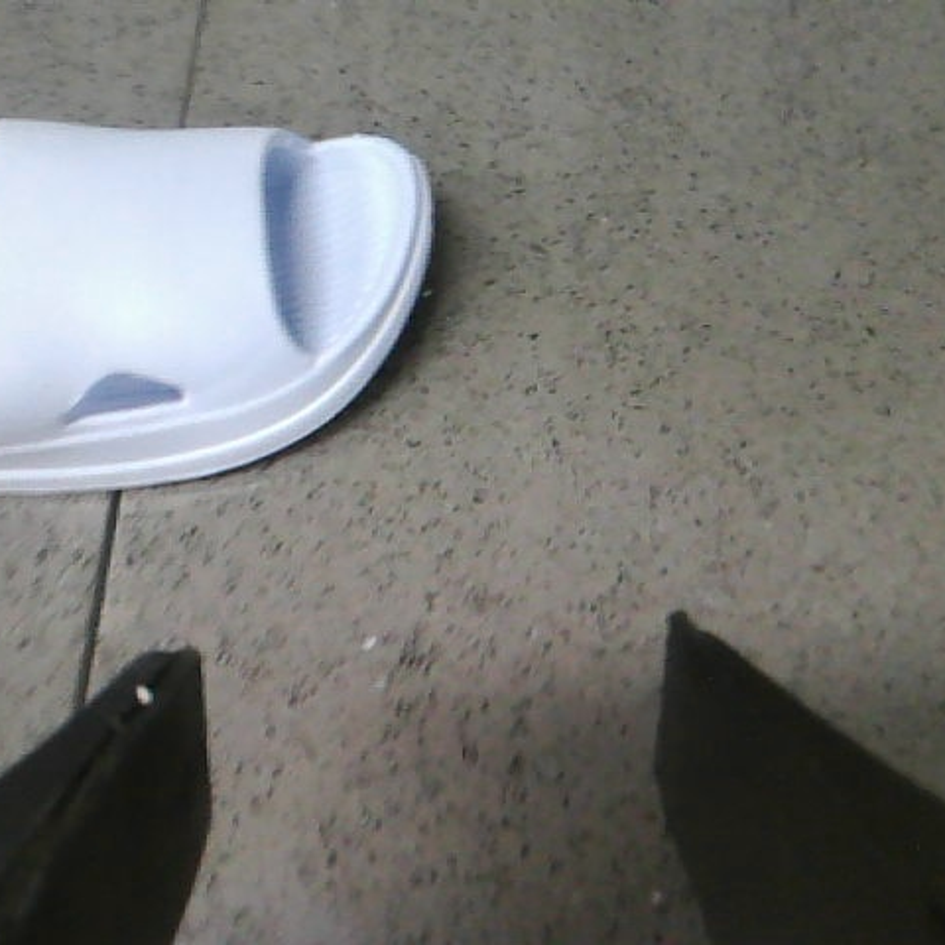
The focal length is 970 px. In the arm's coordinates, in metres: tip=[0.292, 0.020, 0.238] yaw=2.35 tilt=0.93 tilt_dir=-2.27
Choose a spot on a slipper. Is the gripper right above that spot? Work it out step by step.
Slipper: at (121, 310)
Where the gripper would land: (501, 884)
Offset right in the image ≈ -0.090 m
Offset up in the image ≈ 0.137 m
Image right, in the arm's axes = (cos(yaw), sin(yaw)) = (cos(2.35), sin(2.35)) = (-0.703, 0.711)
Image up, in the arm's axes = (-sin(yaw), cos(yaw)) = (-0.711, -0.703)
Move = offset right * image right + offset up * image up = -0.090 * (-0.703, 0.711) + 0.137 * (-0.711, -0.703) = (-0.034, -0.160) m
Target = tip + move = (0.292, 0.020) + (-0.034, -0.160) = (0.258, -0.140) m
Length of the move = sqrt((-0.034)^2 + (-0.160)^2) = 0.164 m
Lined up (within 0.02 m)? 0.164 >= 0.02, so no
